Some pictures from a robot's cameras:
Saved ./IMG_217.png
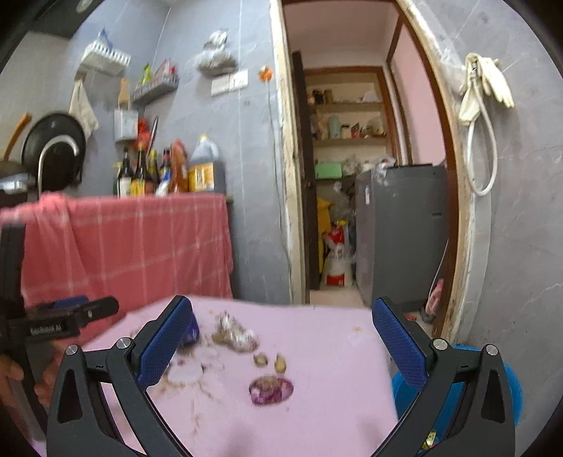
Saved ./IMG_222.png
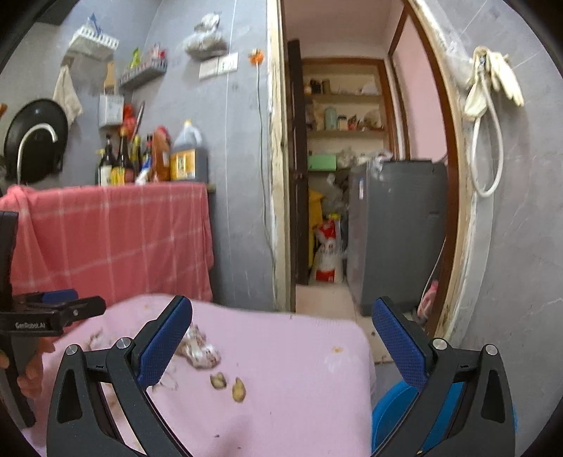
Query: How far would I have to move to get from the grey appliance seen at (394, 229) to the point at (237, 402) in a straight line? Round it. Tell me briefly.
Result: Straight line: 41 inches.
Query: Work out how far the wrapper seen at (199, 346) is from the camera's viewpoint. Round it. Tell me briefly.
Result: Close to 9 inches.
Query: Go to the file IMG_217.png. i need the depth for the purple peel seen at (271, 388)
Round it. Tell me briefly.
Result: Maybe 7 inches.
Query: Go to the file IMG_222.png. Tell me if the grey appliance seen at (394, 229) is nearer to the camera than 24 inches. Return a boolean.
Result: False
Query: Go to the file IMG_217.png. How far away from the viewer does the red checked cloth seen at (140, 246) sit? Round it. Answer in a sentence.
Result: It's 15 inches away.
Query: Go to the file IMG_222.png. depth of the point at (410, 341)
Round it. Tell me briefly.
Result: About 3 inches.
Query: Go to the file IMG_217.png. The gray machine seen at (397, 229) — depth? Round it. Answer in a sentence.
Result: The camera is 41 inches from the gray machine seen at (397, 229).
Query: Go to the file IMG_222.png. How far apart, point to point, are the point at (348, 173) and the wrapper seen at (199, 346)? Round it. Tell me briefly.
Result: 60 inches or so.
